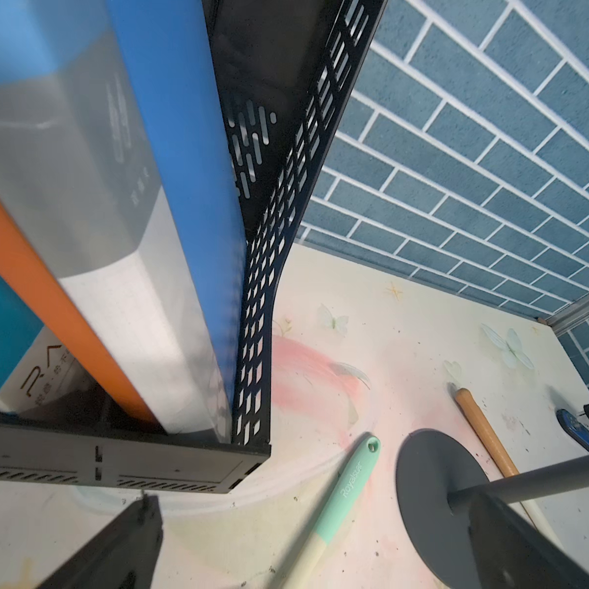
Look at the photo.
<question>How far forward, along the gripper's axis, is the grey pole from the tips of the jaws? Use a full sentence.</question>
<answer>The fingertips would draw even with the grey pole after a forward move of 0.115 meters.</answer>
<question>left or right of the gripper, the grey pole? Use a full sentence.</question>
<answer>The grey pole is positioned to the gripper's right.</answer>
